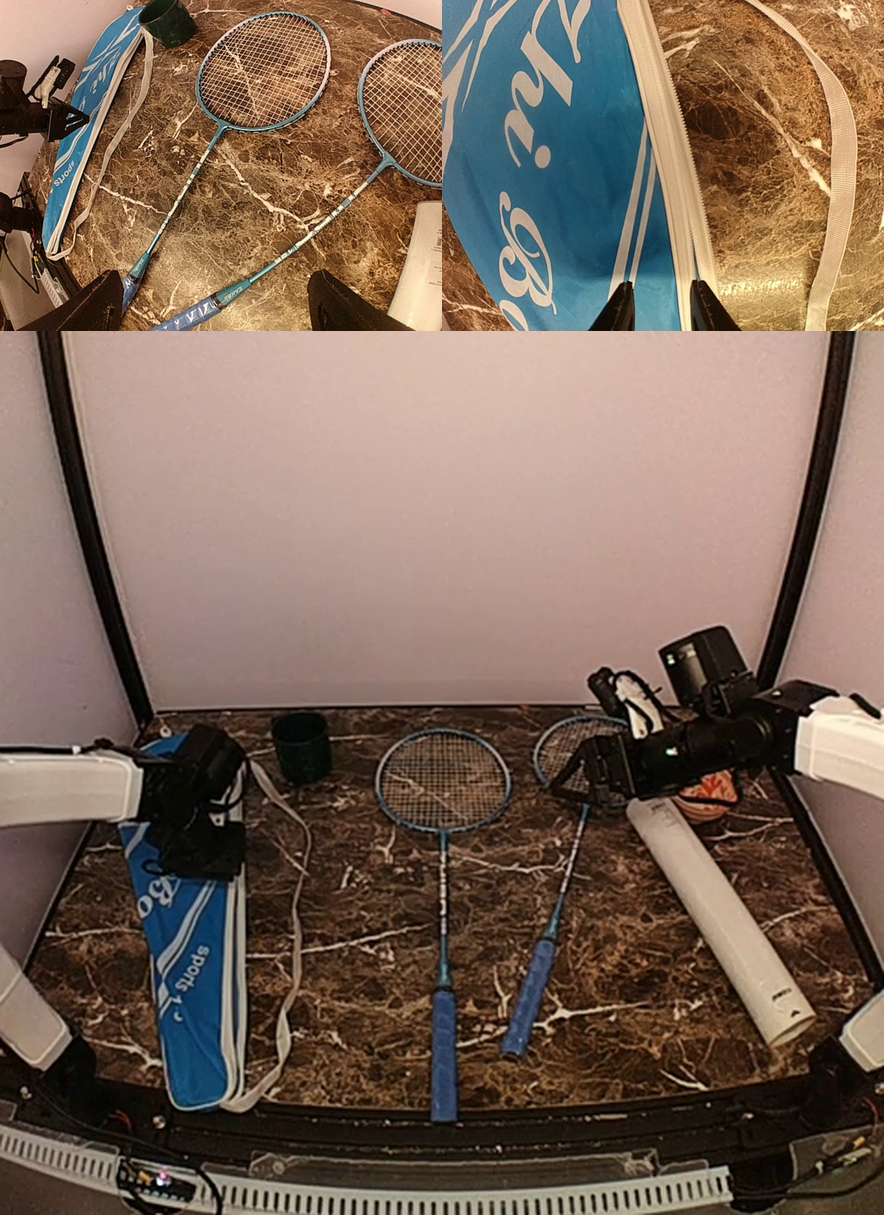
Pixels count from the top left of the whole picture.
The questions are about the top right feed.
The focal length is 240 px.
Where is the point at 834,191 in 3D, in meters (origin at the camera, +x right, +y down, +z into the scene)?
(0.110, 0.016, 0.118)

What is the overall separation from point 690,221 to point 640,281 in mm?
44

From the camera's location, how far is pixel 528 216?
123mm

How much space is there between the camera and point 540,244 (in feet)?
0.40

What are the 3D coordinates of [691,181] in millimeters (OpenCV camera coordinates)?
(18, 8, 122)

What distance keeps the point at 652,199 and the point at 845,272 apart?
0.482ft

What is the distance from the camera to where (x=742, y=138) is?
12.4 cm

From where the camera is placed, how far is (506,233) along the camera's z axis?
12.5 centimetres

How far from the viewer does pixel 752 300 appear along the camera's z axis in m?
0.12

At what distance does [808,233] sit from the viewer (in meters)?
0.12

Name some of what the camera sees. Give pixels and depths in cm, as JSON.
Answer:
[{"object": "blue racket bag", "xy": [546, 172], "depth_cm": 12.1}]

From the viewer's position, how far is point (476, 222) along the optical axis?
0.12 meters

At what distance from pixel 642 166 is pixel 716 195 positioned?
4.4 cm

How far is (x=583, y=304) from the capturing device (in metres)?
0.12

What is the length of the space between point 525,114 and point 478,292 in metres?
0.17
